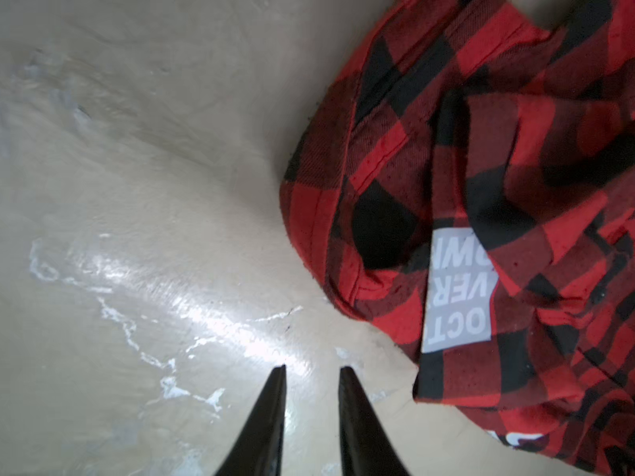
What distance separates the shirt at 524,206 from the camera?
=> 14.2 cm
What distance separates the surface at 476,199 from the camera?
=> 13.8 cm
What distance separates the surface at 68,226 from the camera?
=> 11.2 cm
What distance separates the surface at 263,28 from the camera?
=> 11.1 cm
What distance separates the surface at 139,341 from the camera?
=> 13.7 cm
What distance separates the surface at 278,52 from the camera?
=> 11.5 cm
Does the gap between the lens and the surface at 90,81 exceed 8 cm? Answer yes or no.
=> yes
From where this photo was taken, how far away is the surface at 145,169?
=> 11.4 cm
